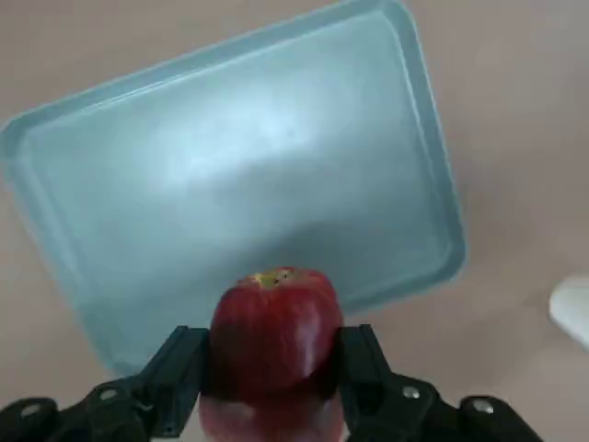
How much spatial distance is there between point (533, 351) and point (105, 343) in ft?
1.387

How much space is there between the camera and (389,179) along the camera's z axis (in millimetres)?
316

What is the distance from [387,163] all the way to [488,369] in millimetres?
237

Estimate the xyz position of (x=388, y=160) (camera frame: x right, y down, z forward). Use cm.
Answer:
(8.0, -5.6, 31.2)

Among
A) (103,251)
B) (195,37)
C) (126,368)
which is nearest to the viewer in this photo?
(195,37)

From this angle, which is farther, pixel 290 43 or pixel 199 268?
pixel 199 268

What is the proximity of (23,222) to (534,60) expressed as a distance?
466mm

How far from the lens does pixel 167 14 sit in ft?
0.930

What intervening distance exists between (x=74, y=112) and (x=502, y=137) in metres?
0.370

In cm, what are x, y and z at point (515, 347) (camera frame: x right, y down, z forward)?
(22.1, 12.4, 35.7)

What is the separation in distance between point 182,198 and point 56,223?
0.113 metres

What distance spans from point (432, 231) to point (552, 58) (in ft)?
0.588

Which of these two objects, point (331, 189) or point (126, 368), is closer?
point (331, 189)

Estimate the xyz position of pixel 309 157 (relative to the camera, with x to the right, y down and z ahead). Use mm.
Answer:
(11, -59, 309)

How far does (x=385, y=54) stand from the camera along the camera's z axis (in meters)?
0.295

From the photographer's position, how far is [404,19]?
28.4 centimetres

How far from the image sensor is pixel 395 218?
0.323m

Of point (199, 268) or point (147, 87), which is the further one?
point (199, 268)

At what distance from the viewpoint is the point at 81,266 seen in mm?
318

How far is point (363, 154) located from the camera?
31.1 centimetres

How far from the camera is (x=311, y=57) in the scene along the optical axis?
29.3cm

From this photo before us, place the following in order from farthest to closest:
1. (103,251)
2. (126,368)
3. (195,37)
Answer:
(126,368), (103,251), (195,37)

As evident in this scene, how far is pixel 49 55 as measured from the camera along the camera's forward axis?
0.286m
